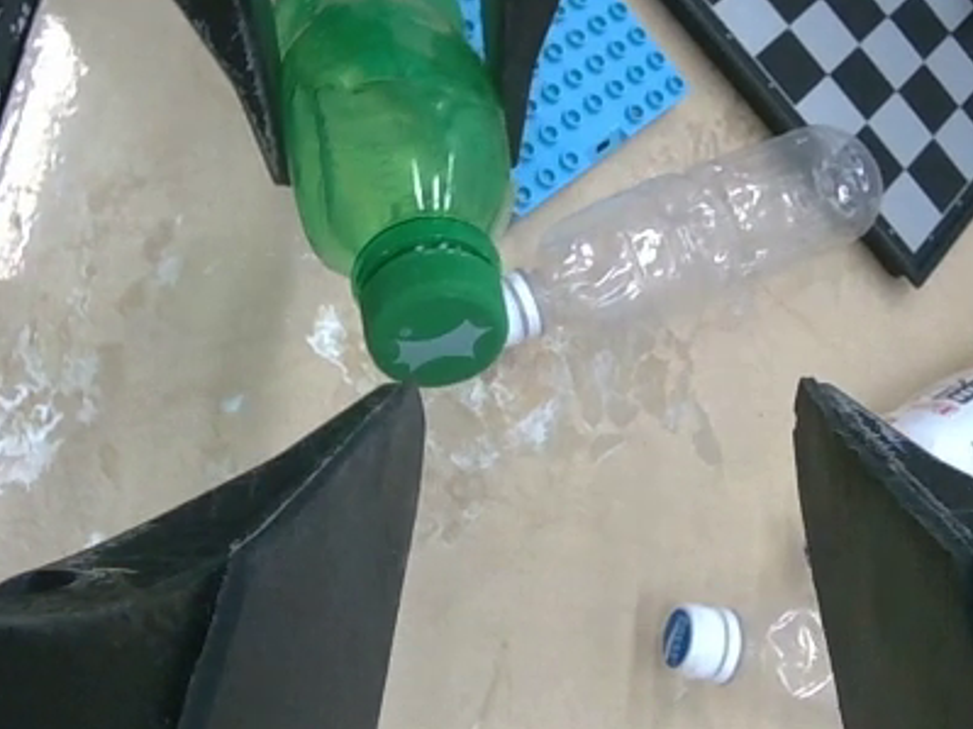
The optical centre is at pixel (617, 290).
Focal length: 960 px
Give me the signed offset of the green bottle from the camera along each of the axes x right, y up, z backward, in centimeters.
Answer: (-5.1, 3.9, -21.8)
